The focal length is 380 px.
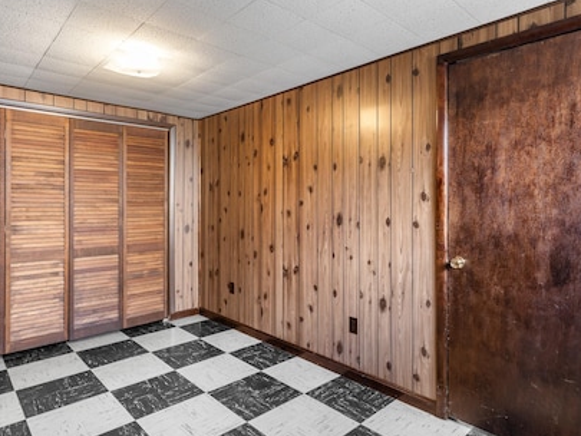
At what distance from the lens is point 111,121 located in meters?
3.74

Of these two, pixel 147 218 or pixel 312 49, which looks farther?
pixel 147 218

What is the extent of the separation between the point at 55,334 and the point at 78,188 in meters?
1.35

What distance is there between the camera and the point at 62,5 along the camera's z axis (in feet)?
6.13

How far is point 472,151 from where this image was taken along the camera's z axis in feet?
6.99

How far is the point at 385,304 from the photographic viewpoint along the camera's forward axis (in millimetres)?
2552

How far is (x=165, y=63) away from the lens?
2.63m

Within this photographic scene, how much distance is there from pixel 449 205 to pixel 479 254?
33 centimetres

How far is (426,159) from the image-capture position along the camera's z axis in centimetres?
233

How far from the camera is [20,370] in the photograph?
288 centimetres

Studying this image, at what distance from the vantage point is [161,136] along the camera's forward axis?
4.10 metres

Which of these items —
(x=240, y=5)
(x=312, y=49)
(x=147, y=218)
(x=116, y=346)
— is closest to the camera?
(x=240, y=5)

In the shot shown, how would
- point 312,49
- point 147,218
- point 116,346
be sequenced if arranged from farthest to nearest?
point 147,218, point 116,346, point 312,49

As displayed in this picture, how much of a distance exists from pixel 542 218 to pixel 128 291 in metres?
3.62

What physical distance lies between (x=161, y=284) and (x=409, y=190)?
2902mm

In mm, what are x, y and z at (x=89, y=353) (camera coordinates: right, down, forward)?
(-1719, 1163, 3237)

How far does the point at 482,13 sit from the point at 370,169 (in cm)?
108

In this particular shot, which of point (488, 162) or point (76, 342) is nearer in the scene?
point (488, 162)

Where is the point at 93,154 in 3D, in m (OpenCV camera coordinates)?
(-1.88, -0.61, 3.64)

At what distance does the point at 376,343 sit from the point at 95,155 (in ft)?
10.0

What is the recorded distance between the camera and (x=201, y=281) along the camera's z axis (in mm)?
4430

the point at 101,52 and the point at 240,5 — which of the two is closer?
the point at 240,5

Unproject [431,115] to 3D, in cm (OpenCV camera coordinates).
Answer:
(86, -63, 231)
